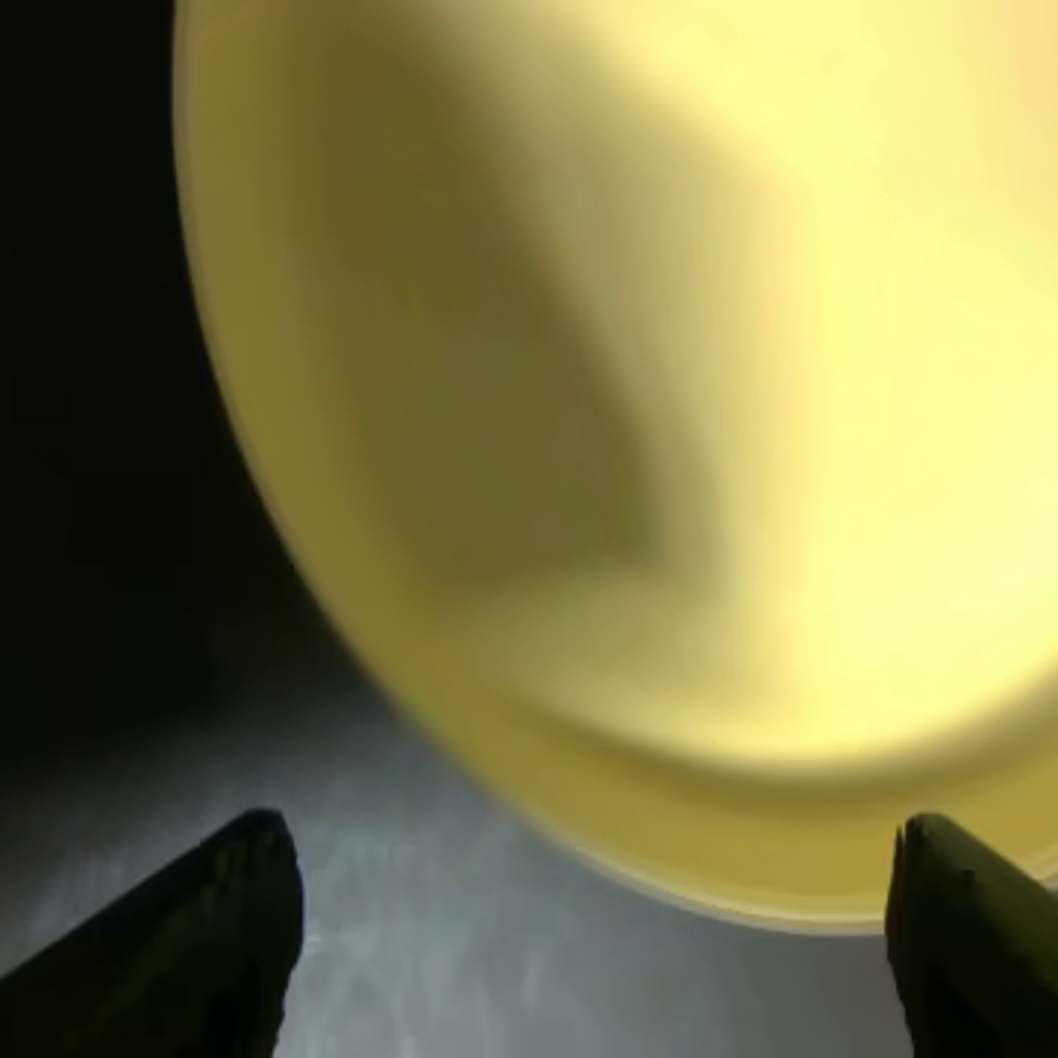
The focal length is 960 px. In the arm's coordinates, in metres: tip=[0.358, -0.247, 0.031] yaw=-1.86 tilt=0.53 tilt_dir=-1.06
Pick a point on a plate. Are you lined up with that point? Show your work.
Plate: at (821, 348)
Where the gripper would land: (482, 767)
Offset right in the picture ≈ 0.048 m
Offset up in the picture ≈ 0.056 m
Picture right, in the arm's axes = (cos(yaw), sin(yaw)) = (cos(-1.86), sin(-1.86)) = (-0.285, -0.958)
Picture up, in the arm's axes = (-sin(yaw), cos(yaw)) = (0.958, -0.285)
Move = offset right × picture right + offset up × picture up = 0.048 × (-0.285, -0.958) + 0.056 × (0.958, -0.285) = (0.040, -0.062) m
Goal = tip + move = (0.358, -0.247) + (0.040, -0.062) = (0.398, -0.309) m
Length of the move = √(0.040² + (-0.062)²) = 0.074 m
Lined up (within 0.02 m)? 0.074 ≥ 0.02, so no
